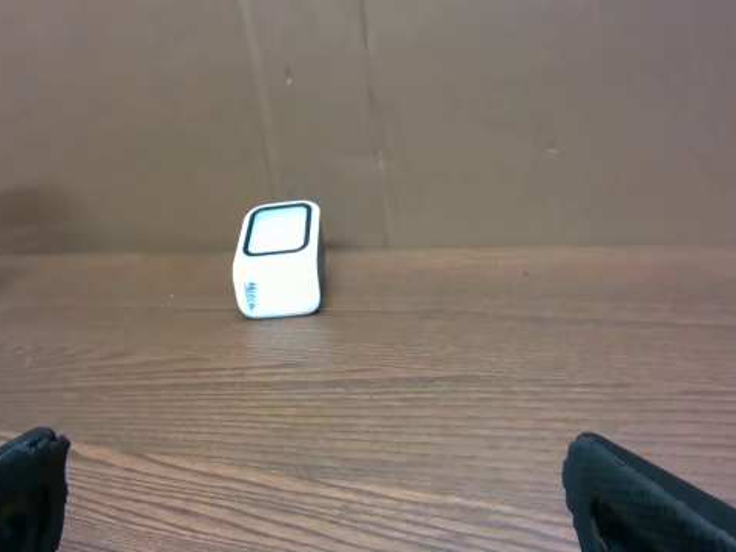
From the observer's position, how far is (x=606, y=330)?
440 millimetres

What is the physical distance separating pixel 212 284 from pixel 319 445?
0.328 metres

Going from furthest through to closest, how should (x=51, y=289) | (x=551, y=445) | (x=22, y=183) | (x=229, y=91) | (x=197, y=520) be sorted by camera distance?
(x=22, y=183) → (x=51, y=289) → (x=229, y=91) → (x=551, y=445) → (x=197, y=520)

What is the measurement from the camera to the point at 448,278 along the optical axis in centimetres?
56.0

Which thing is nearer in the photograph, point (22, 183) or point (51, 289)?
point (51, 289)

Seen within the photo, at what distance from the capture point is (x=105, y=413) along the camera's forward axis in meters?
0.406

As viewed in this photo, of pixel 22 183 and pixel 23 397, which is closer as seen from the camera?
pixel 23 397

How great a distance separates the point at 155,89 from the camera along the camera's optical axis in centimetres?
64.0

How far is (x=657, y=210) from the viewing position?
1.849ft

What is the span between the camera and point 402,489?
0.312 meters

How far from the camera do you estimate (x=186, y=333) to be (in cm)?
51.2

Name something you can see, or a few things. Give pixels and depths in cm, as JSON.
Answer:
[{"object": "scanner", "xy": [279, 262], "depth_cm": 50.2}]

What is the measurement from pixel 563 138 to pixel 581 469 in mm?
523

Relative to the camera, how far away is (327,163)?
628 mm

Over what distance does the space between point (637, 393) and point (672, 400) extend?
0.069 feet

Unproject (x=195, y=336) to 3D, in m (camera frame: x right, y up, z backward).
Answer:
(-0.179, -0.063, -0.503)

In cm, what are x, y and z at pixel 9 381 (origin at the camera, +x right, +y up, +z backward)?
(-35.6, -10.5, -46.4)

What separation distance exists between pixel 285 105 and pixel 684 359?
48.5 cm
